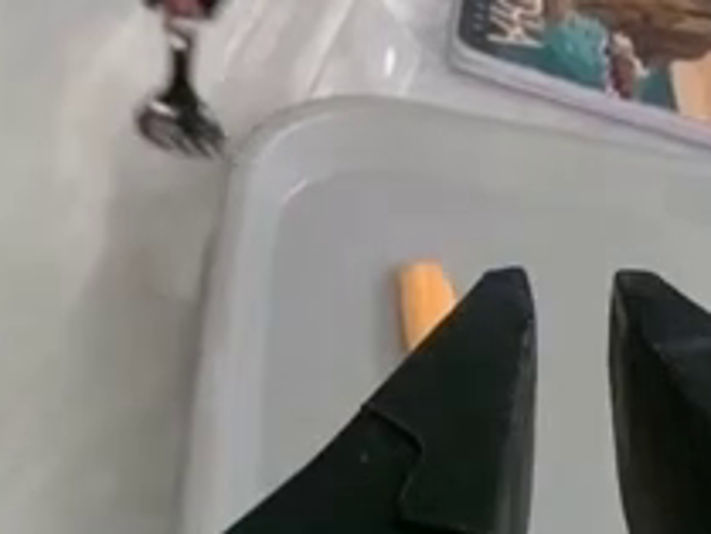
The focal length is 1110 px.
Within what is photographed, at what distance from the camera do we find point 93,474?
33.2 centimetres

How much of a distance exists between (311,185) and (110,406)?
0.397 ft

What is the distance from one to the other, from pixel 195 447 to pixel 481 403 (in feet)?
0.88

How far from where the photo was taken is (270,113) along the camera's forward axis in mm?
452

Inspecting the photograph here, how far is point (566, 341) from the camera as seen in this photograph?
404mm

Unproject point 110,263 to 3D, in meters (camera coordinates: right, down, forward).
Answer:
(-0.080, -0.002, 0.383)

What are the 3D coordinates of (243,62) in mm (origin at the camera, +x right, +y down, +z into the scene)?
(-46, -87, 469)

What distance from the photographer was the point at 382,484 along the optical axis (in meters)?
0.07

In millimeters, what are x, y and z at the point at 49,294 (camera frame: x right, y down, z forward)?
(-96, 7, 370)

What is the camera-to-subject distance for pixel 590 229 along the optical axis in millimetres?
449

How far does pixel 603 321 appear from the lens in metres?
0.42

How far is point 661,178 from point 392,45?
0.445 feet

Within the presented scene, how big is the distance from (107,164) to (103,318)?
0.07 metres

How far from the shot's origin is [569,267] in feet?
1.41

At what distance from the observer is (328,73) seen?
47.7cm

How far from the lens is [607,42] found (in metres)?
0.54
